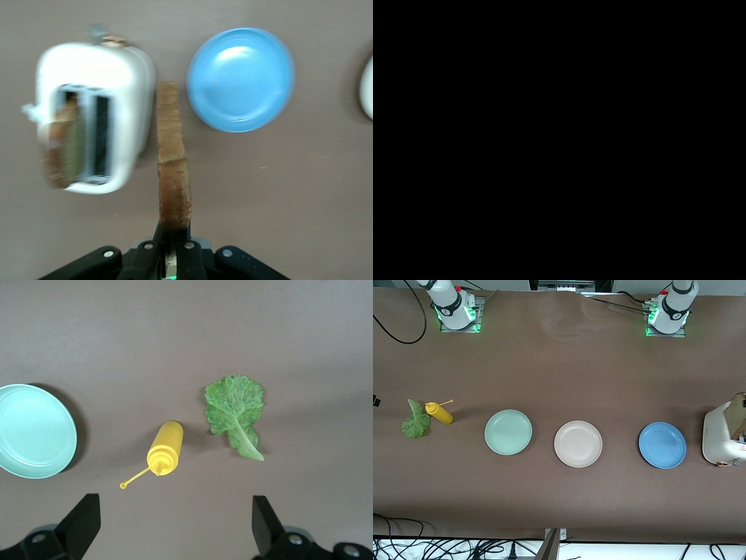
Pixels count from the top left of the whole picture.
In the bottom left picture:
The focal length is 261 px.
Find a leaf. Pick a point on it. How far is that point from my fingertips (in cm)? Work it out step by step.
Where the fingertips would meet: pixel (178, 501), depth: about 16.4 cm
Leaf: pixel (236, 409), depth: about 48.9 cm
Forward = object depth - fingertip depth = 48.9 - 16.4 = 32.5 cm
Right of the fingertips: about 8.8 cm
Down from the fingertips: about -5.5 cm
Straight-line distance = sqrt(forward^2 + right^2 + down^2) = sqrt(32.5^2 + 8.8^2 + (-5.5)^2) = 34.1 cm
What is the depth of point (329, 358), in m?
0.480
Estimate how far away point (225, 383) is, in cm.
48.8
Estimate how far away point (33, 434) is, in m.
0.532
